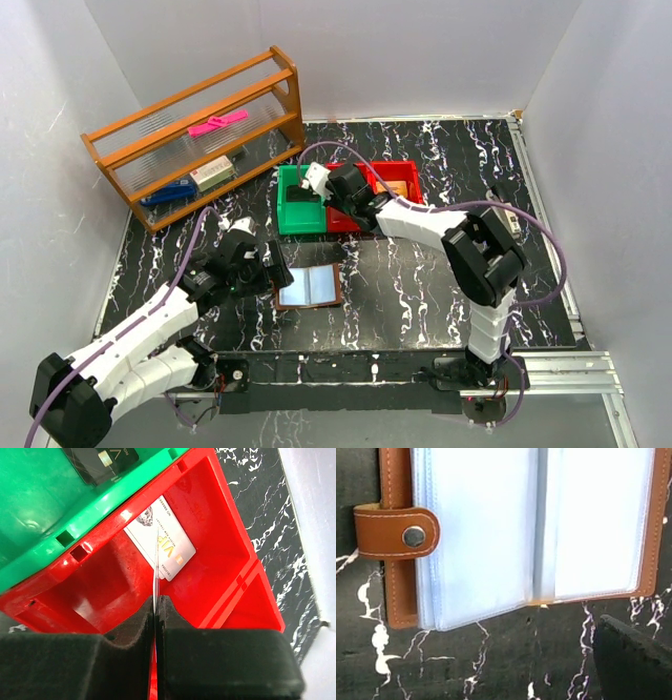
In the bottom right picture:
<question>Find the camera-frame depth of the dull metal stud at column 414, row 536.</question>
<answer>7.1 in</answer>
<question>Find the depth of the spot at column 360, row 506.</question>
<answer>7.4 in</answer>
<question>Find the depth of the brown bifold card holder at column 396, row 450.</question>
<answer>7.3 in</answer>
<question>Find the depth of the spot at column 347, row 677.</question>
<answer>8.5 in</answer>
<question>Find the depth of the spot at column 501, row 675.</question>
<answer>10.4 in</answer>
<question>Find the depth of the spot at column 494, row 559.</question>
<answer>8.5 in</answer>
